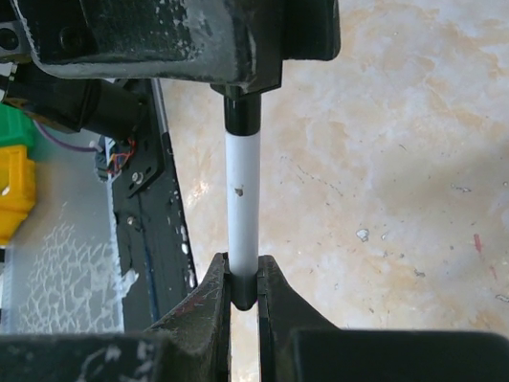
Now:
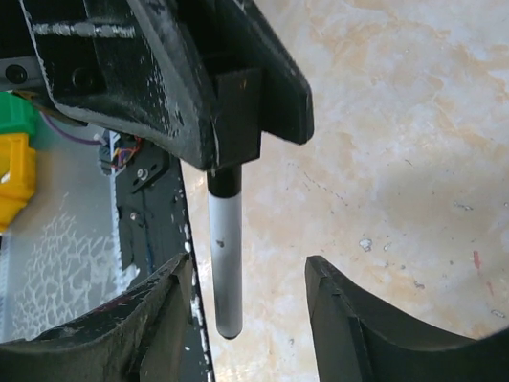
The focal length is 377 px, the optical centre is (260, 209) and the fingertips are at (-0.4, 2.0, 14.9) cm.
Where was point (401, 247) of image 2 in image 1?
[399, 235]
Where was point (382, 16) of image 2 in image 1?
[368, 1]
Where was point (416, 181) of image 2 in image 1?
[411, 166]
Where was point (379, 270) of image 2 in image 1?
[377, 260]
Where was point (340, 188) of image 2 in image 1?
[334, 178]
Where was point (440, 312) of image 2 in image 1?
[443, 300]
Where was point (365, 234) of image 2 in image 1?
[362, 223]
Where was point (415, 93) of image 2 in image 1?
[406, 76]
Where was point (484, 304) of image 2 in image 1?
[488, 289]
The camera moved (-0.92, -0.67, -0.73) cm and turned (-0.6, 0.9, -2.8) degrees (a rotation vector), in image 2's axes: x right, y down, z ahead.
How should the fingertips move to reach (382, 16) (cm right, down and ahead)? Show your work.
Match in image 1: (368, 1)
Lens distortion: small
Without the rotation = (368, 1) rotated by (0.6, -0.9, 2.8) degrees = (372, 2)
Disparity in y = 2 - 16 = -14 px
Pixels from centre = 2 - 209 = -207 px
Depth = (focal length * move down - pixels from centre * move ahead) / disparity = (377 * (-0.67) - (-207) * (-0.73)) / (-14) = (-252.59 - 151.11) / (-14) = -403.7 / (-14) = 28.8 cm
Right of the camera: about 9.5 cm
Down from the camera: about -14.9 cm
From the fingertips = (right, down, depth) - fingertips = (9.5, -14.9, 28.8) - (-0.4, 2.0, 14.9) = (9.9, -16.9, 13.9) cm
If I closed now, would that point be between the fingertips? no
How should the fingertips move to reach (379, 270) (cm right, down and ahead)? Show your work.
Match in image 1: (377, 260)
Lens distortion: small
Without the rotation = (377, 260) rotated by (0.6, -0.9, 2.8) degrees = (368, 261)
Disparity in x = 368 - 379 = -11 px
Pixels from centre = 368 - 260 = 108 px
Depth = (focal length * move right - pixels from centre * move ahead) / disparity = (377 * (-0.92) - 108 * (-0.73)) / (-11) = (-346.84 - (-78.84)) / (-11) = -268 / (-11) = 24.4 cm
Right of the camera = (x - centre x) * depth / focal length = (379 - 260) * 24.4 / 377 = 7.7 cm
Down from the camera = (y - centre y) * depth / focal length = (270 - 209) * 24.4 / 377 = 3.9 cm
From the fingertips = (right, down, depth) - fingertips = (7.7, 3.9, 24.4) - (-0.4, 2.0, 14.9) = (8.1, 1.9, 9.5) cm
If I closed now, would that point be between the fingertips? no
